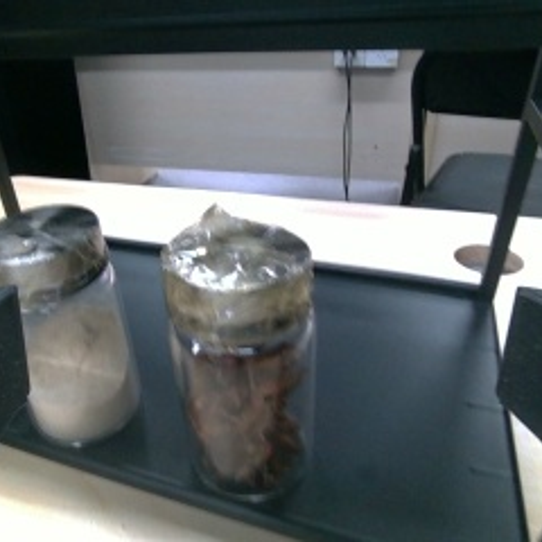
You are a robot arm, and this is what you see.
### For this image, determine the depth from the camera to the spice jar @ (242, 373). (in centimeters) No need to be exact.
19

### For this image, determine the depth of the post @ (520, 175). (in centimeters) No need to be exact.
28

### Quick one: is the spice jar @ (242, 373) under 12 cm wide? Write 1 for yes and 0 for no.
1

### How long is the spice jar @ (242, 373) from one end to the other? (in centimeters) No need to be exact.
13

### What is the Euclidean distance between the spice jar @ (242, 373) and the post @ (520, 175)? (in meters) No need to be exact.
0.21

